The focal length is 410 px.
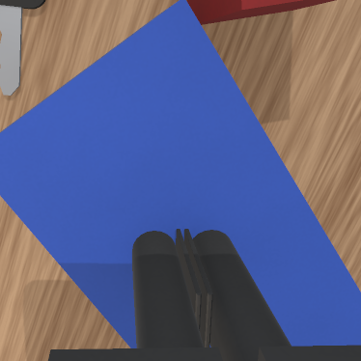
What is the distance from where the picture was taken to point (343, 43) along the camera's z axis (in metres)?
0.129

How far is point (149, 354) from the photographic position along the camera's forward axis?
48 mm

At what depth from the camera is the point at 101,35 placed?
115mm

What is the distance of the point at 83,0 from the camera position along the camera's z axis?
111mm

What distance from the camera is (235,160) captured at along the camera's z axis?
9.4cm

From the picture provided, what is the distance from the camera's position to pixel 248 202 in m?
0.098

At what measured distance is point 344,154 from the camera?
14.0 centimetres
